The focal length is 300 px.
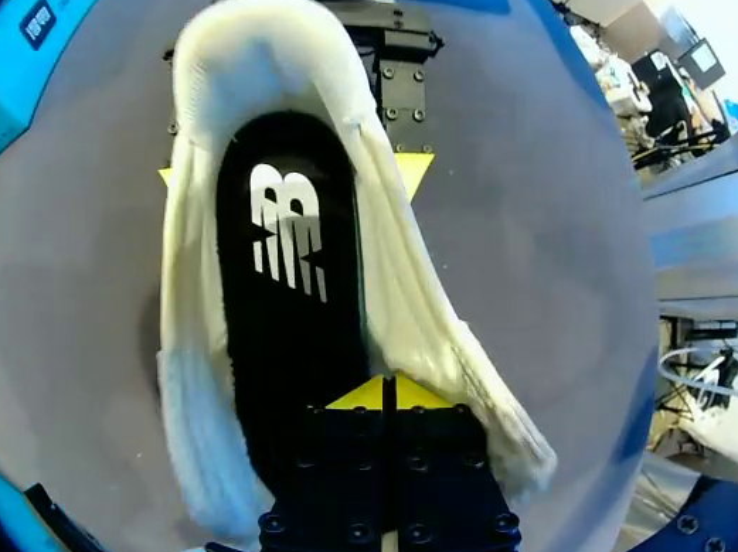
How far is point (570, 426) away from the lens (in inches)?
7.16

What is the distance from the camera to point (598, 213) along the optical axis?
200 mm

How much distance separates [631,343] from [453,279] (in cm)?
21.2

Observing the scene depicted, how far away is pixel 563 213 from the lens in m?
0.19

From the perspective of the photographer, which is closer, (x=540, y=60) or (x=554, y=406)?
(x=554, y=406)

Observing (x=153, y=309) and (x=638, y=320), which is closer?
(x=153, y=309)

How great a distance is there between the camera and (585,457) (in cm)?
18.5

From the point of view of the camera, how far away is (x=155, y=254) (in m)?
0.14

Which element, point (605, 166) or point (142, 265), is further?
point (605, 166)

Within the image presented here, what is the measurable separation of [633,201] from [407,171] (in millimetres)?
282

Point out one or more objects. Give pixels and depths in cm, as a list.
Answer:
- insole (288, 283): 11.8 cm

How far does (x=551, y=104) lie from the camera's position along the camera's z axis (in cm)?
20.0

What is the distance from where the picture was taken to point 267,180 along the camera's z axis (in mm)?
112

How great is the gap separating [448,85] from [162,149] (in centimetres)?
20.3

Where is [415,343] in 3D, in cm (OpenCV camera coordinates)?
(1.7, 2.4, 10.5)

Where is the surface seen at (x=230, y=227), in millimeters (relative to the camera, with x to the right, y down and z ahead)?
(-55, -18, 107)

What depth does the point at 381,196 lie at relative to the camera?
8.2cm

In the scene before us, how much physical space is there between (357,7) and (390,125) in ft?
0.19
